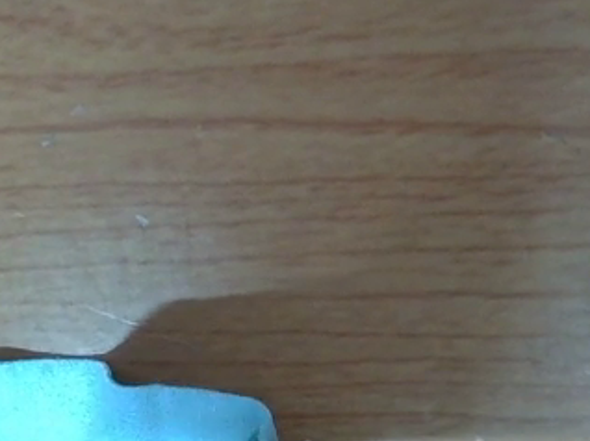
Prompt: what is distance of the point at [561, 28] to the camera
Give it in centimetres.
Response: 8.3

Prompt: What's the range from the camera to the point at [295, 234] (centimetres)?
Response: 9.5

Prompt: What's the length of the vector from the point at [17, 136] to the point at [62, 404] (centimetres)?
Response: 4.0

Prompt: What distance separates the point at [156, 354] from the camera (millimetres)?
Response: 103

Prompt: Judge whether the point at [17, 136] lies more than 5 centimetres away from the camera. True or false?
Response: true

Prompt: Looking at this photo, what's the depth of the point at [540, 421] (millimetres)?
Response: 99

